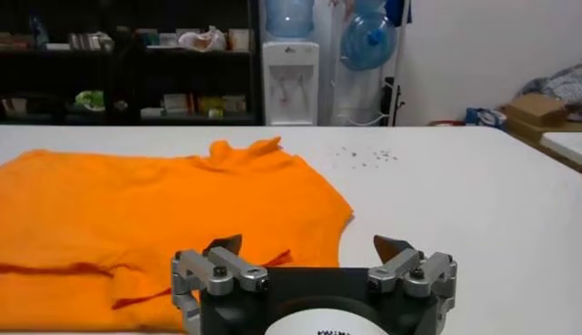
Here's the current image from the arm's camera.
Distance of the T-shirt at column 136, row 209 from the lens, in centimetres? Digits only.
37.3

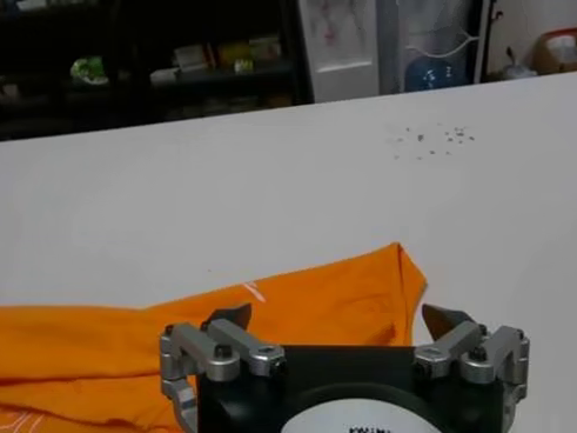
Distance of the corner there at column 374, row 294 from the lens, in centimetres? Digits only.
35.7

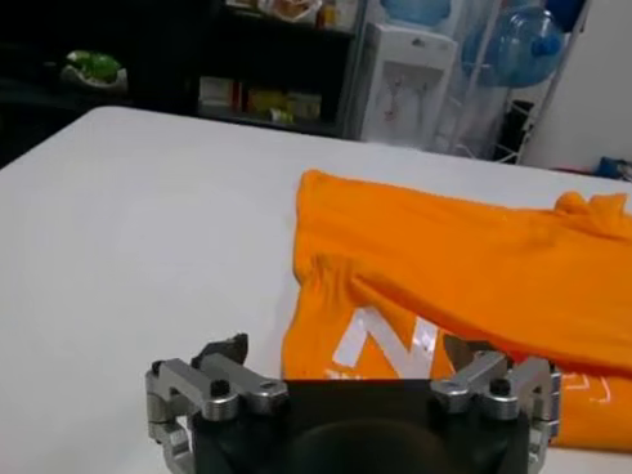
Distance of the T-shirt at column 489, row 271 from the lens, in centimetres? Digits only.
37.3

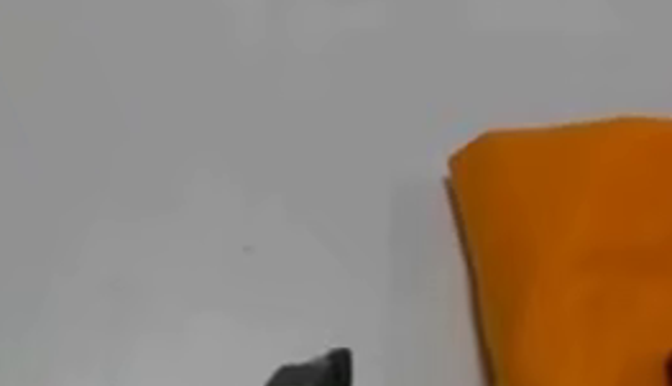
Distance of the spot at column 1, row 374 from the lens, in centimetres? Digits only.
22.7

